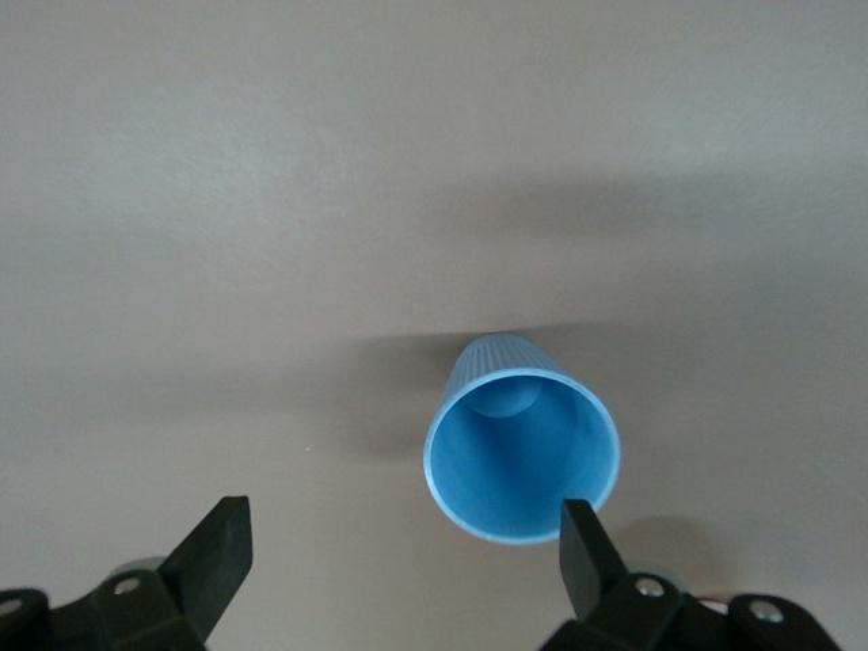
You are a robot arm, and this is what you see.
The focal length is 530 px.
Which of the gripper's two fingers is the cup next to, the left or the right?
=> The right one
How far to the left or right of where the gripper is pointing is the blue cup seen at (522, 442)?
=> Looks like 0.058 m to the right.
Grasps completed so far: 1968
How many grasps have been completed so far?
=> So far, 1968 grasps have been completed.
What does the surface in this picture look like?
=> It is a plain, smooth, pale grey surface with soft shadows across it.
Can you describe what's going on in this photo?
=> A ribbed blue cup is seen from above, with its open rim facing the camera and its inside looking empty. Two black gripper fingers with metal screws reach in from the bottom corners. Apart from soft shadows, the pale background is bare.
